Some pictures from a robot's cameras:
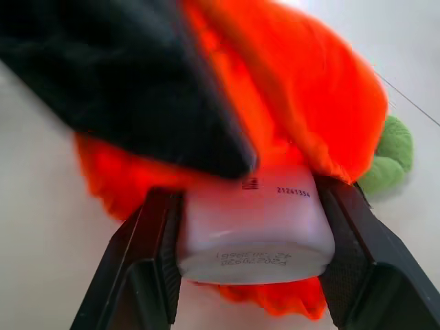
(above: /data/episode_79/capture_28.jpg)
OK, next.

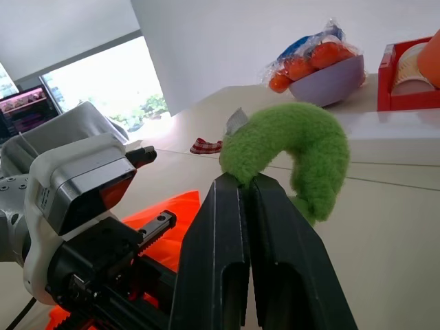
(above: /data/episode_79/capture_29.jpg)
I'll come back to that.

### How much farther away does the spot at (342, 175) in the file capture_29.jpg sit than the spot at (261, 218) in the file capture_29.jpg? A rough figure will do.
Approximately 33 millimeters.

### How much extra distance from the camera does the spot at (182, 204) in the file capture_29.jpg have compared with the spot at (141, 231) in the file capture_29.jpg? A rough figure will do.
It's 115 millimeters deeper.

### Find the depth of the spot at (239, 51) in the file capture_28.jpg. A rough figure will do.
Looks like 70 millimeters.

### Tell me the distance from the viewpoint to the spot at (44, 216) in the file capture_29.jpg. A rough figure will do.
The depth is 145 millimeters.

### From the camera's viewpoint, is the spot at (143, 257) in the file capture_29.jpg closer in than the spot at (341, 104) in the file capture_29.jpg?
Yes.

